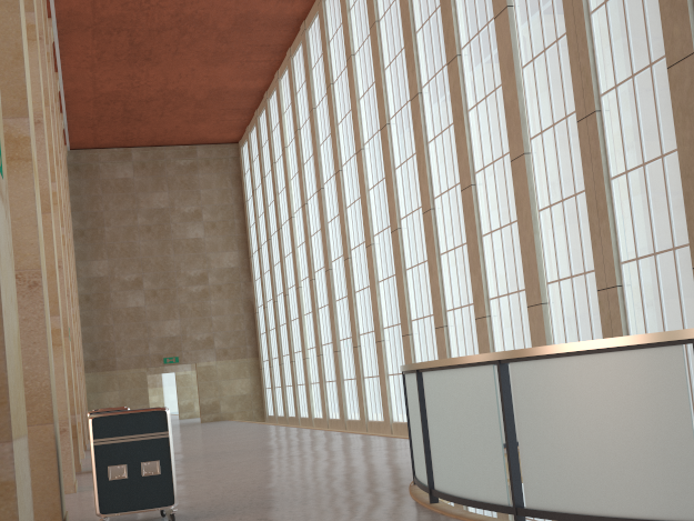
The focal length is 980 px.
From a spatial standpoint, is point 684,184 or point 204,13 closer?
point 684,184

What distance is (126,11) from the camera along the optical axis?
1583 inches

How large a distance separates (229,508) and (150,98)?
40652mm

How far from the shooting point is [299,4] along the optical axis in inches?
1631

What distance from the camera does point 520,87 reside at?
75.9 feet

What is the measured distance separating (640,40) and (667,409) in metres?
11.8

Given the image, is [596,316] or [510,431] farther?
[596,316]

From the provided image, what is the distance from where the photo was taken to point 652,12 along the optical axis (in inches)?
704

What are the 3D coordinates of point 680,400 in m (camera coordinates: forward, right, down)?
(8.00, 2.73, 1.15)

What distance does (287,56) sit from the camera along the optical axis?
1852 inches

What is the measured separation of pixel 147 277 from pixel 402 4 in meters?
34.0

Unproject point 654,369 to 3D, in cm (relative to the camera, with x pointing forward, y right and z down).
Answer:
(819, 257, 91)

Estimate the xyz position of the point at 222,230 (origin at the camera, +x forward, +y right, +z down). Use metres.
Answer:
(61.86, -7.81, -1.86)

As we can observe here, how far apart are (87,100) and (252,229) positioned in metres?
13.9

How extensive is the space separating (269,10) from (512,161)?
69.2 feet

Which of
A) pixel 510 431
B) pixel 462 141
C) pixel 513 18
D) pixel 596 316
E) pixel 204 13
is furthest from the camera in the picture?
pixel 204 13

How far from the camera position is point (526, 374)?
9.50 m

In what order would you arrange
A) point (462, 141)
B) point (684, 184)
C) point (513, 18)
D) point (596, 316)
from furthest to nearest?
point (462, 141) > point (513, 18) > point (596, 316) > point (684, 184)

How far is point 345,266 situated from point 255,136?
20382 millimetres

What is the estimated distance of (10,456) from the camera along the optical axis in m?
6.53

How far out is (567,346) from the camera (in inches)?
350

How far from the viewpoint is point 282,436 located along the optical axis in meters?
33.4

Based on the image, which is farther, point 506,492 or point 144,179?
point 144,179
